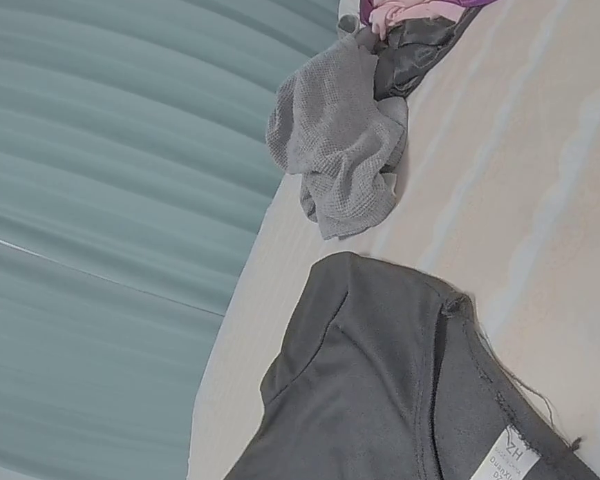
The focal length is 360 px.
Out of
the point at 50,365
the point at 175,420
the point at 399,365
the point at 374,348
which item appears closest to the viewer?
the point at 399,365

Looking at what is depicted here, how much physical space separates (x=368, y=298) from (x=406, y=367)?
0.233 feet

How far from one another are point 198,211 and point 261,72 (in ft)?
2.054

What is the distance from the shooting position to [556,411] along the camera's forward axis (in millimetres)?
98

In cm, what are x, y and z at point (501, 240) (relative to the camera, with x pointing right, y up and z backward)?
(10.2, 0.4, -16.7)

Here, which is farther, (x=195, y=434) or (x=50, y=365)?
(x=50, y=365)

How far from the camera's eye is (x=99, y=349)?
67.11 inches

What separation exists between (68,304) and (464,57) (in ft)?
6.171

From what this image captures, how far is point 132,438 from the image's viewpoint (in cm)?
189.5

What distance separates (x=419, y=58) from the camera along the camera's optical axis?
372mm

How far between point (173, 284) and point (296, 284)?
1.313m

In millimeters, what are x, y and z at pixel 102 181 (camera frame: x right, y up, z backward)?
(-835, 275, -1500)

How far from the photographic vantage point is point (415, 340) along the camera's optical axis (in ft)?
0.624

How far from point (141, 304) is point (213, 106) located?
36.93 inches

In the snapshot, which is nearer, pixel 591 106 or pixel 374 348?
pixel 591 106

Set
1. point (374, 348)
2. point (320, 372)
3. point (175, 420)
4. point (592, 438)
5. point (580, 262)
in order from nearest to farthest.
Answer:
point (592, 438), point (580, 262), point (374, 348), point (320, 372), point (175, 420)

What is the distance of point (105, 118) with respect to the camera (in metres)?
1.433

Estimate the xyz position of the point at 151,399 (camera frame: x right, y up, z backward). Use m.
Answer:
(-0.863, -0.832, -1.834)

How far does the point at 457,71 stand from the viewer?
30.6 cm

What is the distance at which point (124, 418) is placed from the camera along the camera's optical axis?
184.5 cm

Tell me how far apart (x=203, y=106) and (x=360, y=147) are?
132.7cm

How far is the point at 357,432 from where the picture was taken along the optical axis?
8.21 inches

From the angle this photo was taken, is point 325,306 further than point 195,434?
No
